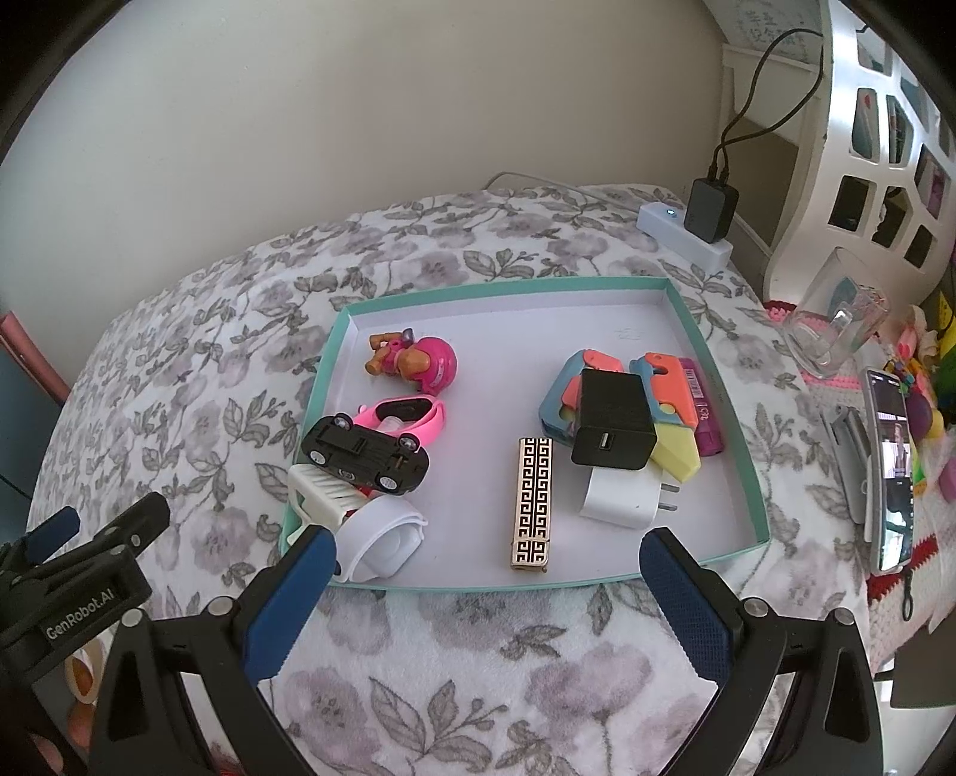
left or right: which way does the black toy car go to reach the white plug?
right
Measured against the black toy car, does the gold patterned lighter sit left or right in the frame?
right
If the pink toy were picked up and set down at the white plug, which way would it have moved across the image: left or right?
right
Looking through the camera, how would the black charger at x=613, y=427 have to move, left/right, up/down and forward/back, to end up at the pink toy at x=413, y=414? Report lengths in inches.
left: 4.5 in, up: 0.3 in, forward: 3.0 in
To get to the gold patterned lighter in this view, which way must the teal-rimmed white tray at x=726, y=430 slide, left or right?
left
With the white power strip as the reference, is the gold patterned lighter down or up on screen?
down
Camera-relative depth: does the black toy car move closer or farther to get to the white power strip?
farther
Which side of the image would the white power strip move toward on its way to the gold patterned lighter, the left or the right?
left
